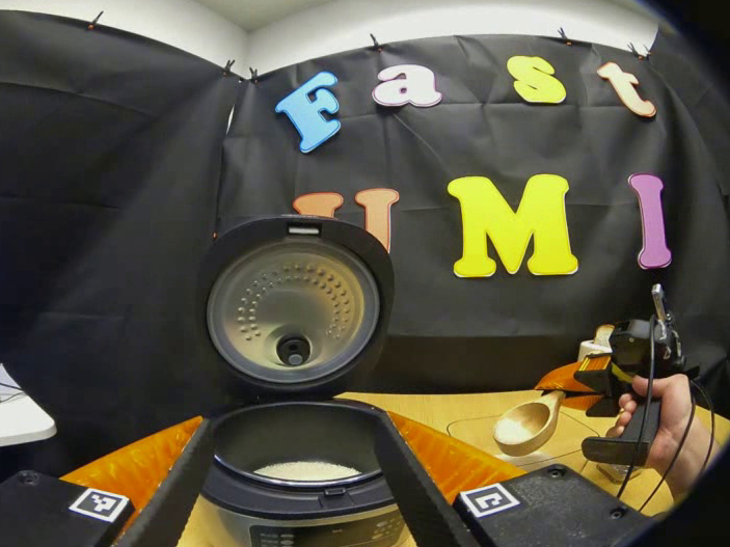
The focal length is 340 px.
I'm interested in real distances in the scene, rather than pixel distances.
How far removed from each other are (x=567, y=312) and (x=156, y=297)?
111.0cm

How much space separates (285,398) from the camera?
359mm

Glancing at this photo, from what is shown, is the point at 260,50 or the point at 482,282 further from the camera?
the point at 260,50

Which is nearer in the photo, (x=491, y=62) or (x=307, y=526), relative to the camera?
(x=307, y=526)

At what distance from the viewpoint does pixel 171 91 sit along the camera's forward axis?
781 millimetres

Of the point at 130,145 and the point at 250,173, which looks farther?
the point at 250,173

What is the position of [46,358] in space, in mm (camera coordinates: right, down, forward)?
(-811, 255, 522)

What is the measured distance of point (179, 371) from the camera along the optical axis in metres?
0.852

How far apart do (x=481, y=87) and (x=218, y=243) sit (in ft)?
2.968

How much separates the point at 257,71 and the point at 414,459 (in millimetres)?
1502

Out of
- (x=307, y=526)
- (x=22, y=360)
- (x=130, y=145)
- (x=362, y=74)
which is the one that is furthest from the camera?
(x=362, y=74)

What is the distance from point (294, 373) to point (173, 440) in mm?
268

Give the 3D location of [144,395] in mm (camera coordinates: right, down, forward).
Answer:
(-633, 419, 748)

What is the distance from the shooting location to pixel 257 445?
320 mm

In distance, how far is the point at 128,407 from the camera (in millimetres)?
699

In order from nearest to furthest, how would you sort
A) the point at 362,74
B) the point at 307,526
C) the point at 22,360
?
the point at 307,526 → the point at 22,360 → the point at 362,74

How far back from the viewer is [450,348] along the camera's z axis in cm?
78.5

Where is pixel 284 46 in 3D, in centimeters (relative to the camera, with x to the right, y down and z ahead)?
(-28.3, -114.3, 109.0)

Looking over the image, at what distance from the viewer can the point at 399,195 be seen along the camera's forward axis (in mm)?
857

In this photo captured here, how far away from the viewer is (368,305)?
36.5 centimetres

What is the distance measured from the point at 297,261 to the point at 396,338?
0.556 metres

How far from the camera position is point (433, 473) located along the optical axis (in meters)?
0.090

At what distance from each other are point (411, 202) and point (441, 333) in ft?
1.263
